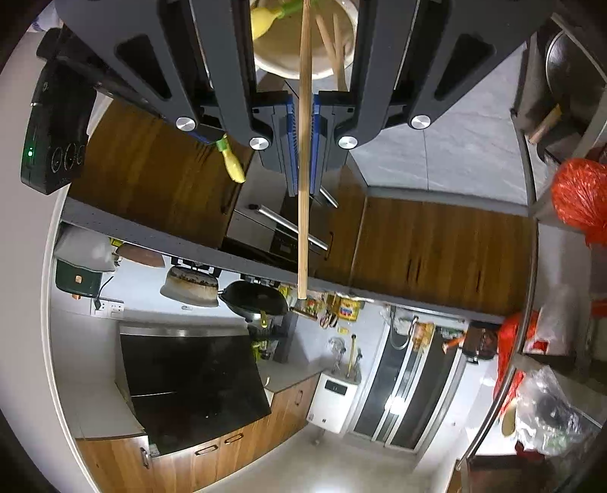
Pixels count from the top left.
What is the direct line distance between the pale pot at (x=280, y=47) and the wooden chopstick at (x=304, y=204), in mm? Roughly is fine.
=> About 122 mm, straight-line.
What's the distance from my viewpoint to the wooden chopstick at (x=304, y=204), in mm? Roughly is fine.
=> Looks like 135 mm.
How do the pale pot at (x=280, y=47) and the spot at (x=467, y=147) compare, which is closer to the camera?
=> The closer one is the pale pot at (x=280, y=47).
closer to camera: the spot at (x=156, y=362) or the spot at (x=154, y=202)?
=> The spot at (x=154, y=202) is nearer.
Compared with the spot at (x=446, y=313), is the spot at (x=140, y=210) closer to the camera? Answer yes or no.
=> Yes.
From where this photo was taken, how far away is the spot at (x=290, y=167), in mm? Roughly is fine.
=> 98 mm or so.
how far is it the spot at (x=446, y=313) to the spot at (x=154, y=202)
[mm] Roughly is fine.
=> Looks like 1446 mm.
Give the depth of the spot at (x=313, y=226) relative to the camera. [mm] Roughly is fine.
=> 1016 mm or so.
